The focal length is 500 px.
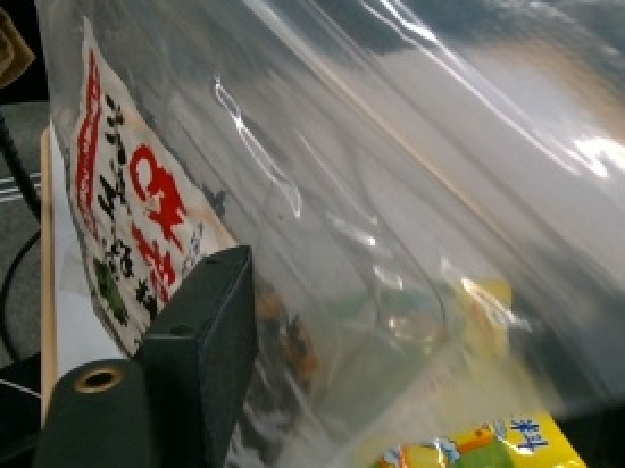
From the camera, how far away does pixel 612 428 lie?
0.224ft

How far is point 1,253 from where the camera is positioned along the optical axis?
1232mm

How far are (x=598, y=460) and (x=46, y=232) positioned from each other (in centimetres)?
41.6

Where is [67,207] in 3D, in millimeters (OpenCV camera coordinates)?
(-196, -21, 409)

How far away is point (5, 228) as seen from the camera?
4.199ft

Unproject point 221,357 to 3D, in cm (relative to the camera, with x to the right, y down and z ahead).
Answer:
(-1.4, 1.9, 7.6)

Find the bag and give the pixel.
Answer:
(407, 201)

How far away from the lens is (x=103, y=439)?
5.6 centimetres

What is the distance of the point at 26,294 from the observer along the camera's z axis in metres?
1.158

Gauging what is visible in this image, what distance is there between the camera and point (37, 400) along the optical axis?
0.412 metres

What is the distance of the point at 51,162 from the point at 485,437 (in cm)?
40.8

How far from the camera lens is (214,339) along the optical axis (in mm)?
73

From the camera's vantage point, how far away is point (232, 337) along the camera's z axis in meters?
0.081

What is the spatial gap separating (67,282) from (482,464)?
308 mm
